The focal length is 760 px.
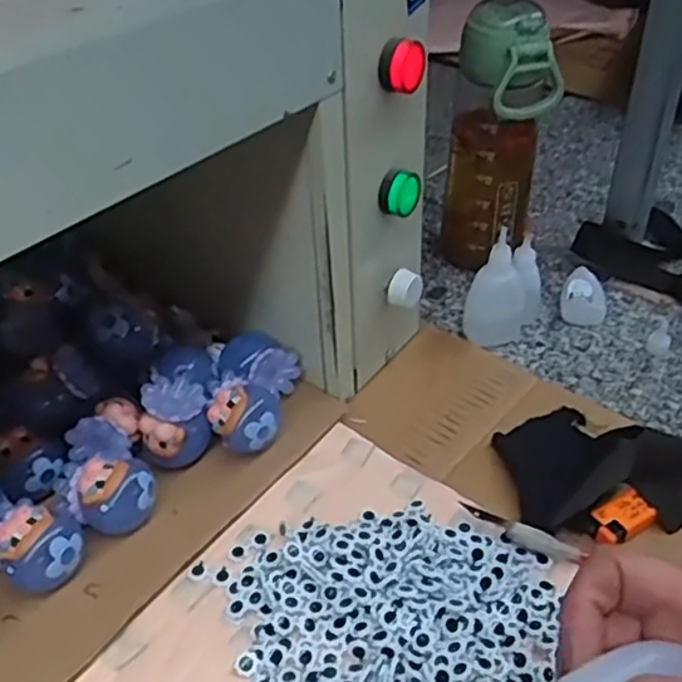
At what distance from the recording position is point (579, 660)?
0.250 m

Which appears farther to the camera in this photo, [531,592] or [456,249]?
[456,249]

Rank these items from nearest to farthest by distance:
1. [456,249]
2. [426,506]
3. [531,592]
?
[531,592], [426,506], [456,249]

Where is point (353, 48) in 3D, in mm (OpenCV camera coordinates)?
(6, -146, 382)

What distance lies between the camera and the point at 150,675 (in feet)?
1.235

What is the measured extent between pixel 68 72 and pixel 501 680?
1.054ft

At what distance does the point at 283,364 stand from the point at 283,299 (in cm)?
4.3

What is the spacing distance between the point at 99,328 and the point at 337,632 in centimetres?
23.0

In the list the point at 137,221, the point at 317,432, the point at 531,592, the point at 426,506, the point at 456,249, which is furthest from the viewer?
the point at 456,249

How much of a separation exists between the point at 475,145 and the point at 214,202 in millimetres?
208

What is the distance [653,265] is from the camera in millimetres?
627

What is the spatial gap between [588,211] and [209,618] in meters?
0.517

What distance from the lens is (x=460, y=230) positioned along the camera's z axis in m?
0.617

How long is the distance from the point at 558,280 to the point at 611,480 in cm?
24.3

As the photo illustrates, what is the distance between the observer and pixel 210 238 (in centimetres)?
51.3

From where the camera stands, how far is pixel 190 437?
0.456 metres

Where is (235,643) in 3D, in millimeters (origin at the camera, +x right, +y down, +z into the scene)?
(-54, 156, 389)

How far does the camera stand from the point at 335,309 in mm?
465

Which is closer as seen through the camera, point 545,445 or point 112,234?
point 545,445

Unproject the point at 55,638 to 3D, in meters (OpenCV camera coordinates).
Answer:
(-0.144, 0.151, 0.385)

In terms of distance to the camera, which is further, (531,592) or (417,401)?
(417,401)

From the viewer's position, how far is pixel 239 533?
1.444 ft

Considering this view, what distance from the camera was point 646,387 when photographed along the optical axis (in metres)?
0.533
